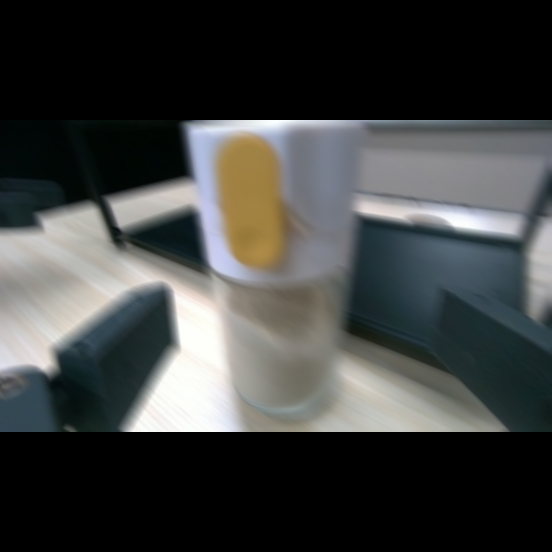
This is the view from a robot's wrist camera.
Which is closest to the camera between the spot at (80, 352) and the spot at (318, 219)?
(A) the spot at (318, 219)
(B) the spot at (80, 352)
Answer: (B)
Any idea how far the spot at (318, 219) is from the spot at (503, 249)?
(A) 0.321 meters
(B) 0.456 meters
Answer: (A)
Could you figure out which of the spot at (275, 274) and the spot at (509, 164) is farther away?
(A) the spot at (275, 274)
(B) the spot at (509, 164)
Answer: (B)
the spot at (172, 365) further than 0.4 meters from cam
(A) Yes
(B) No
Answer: (B)
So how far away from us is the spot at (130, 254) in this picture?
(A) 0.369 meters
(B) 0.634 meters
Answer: (A)
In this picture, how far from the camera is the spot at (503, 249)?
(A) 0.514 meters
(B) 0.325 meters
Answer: (B)
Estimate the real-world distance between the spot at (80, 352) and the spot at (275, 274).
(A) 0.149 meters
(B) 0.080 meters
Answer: (B)
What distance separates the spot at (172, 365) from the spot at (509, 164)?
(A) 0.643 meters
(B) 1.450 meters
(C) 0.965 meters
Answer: (B)
